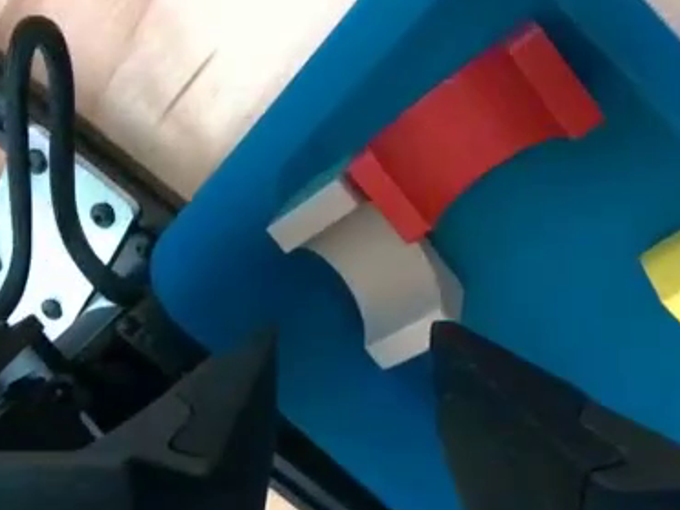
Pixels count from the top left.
- Range to pixel (163, 68)? Answer in a sentence.
- The estimated depth of pixel (163, 68) from the camera is 7.8in.
- Is the camera more than 10in away from the grey arched block @ (381, 282)?
- No.
- what is distance of the red arched block @ (472, 117) to the camera
Answer in a sentence.
- The camera is separated from the red arched block @ (472, 117) by 6.2in.
